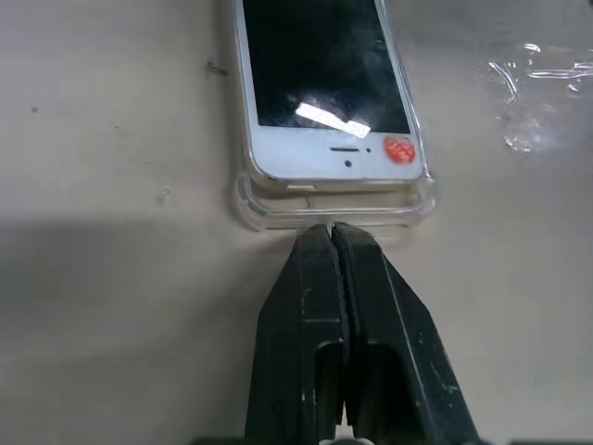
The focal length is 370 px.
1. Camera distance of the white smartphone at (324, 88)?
Around 11 centimetres.
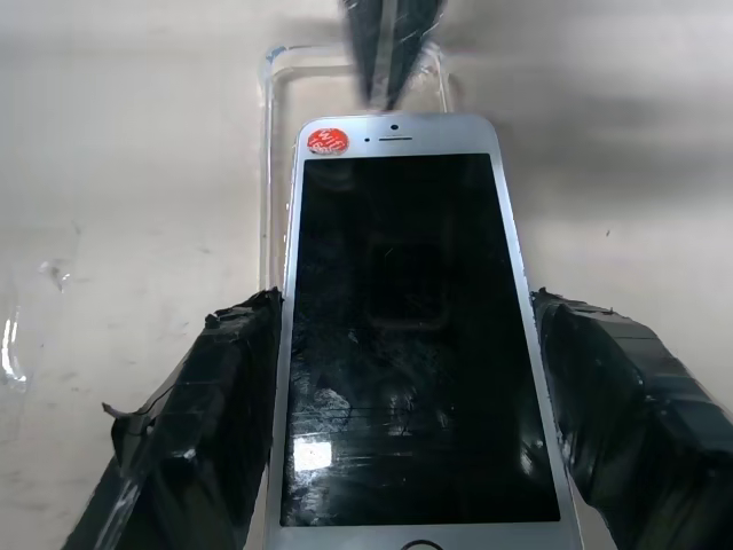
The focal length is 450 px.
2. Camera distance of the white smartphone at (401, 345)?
Around 9 centimetres.
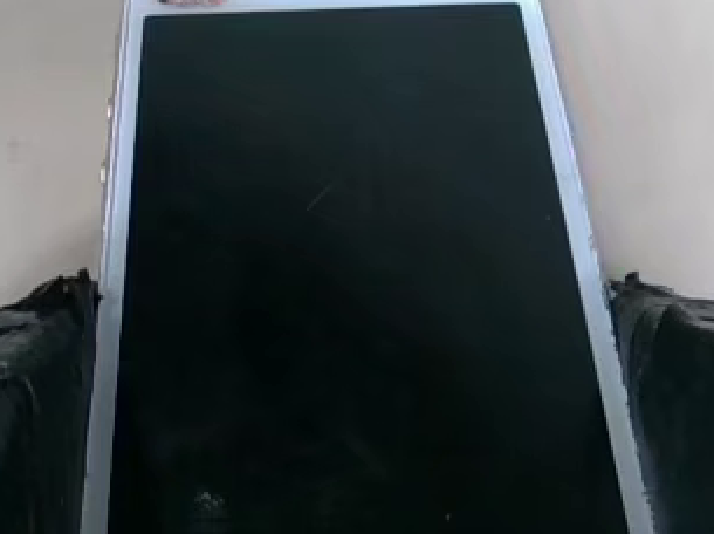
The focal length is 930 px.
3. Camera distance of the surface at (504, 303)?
Around 10 centimetres.
